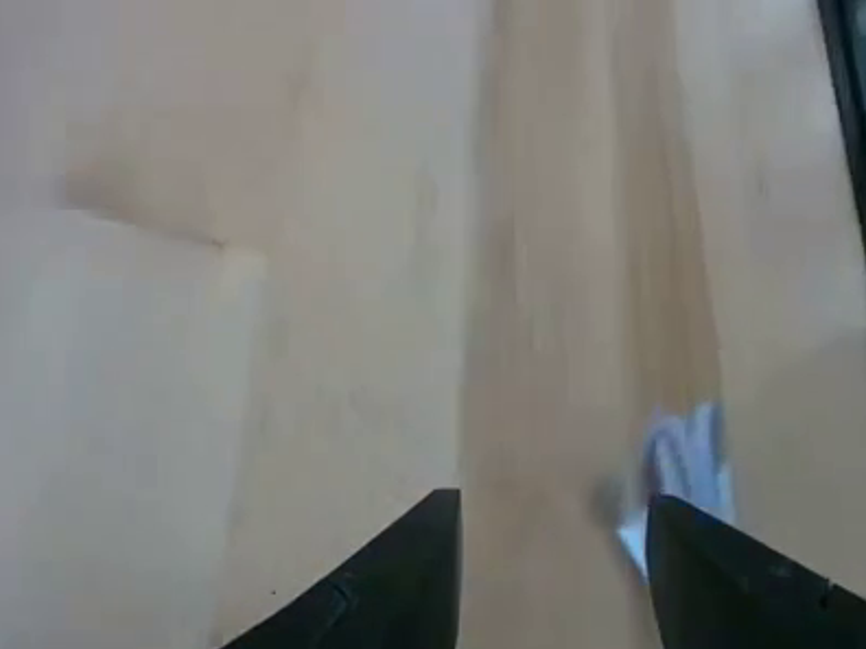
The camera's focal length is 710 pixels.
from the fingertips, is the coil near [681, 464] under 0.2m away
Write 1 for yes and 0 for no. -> 1
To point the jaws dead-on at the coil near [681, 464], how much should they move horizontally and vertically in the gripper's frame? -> 0.041m right, 0.026m down
